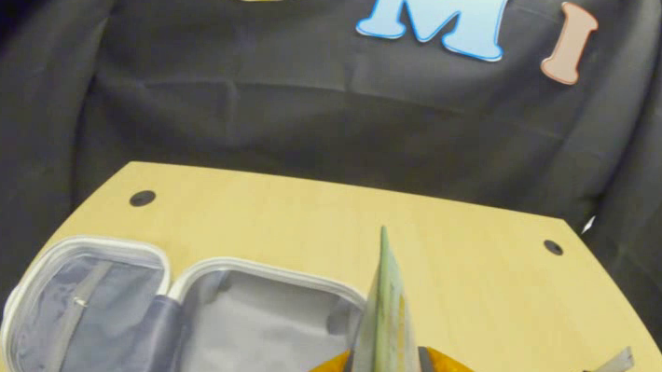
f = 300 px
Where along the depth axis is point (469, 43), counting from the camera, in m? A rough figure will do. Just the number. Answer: 0.67
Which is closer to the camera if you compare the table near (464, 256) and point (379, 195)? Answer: table near (464, 256)
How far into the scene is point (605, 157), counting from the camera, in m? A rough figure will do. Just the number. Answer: 0.67
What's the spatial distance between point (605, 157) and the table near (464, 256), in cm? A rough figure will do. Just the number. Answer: 74
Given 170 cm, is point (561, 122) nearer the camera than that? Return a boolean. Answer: true
